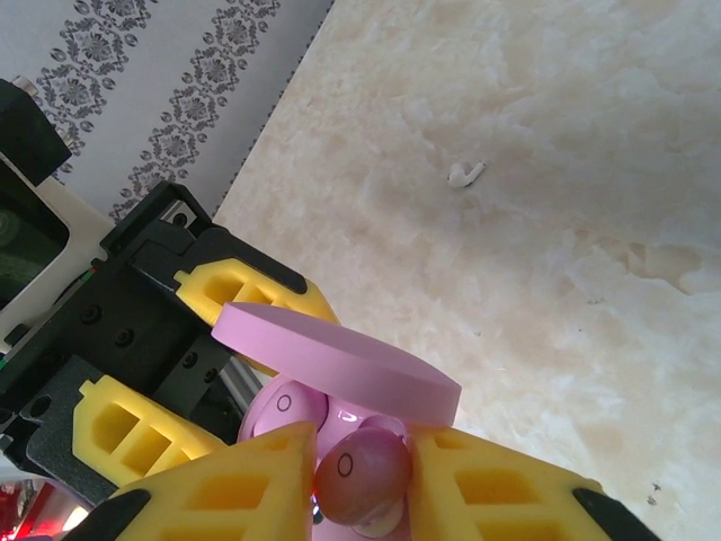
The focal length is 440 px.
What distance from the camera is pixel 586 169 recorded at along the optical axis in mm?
319

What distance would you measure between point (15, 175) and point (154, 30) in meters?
0.561

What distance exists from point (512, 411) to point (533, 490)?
10.22 inches

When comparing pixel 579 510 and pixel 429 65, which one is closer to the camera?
pixel 579 510

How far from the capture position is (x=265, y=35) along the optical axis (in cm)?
63.2

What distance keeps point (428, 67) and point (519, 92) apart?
0.117m

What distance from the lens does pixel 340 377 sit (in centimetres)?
8.0

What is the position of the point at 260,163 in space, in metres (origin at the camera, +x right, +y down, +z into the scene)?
(-0.135, -0.150, 0.598)

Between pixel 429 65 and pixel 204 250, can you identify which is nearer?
pixel 204 250

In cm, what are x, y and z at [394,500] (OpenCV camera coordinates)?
(0.6, 4.2, 8.2)

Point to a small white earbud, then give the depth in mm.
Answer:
(465, 171), 385 mm

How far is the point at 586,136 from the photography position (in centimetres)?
32.6

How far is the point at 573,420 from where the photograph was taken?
0.913 ft

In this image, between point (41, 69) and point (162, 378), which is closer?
point (162, 378)

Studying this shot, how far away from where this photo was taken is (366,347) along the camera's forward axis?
8.9 cm

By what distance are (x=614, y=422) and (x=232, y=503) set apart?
0.265 meters

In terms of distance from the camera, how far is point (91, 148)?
56.6 centimetres

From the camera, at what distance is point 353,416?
103 millimetres
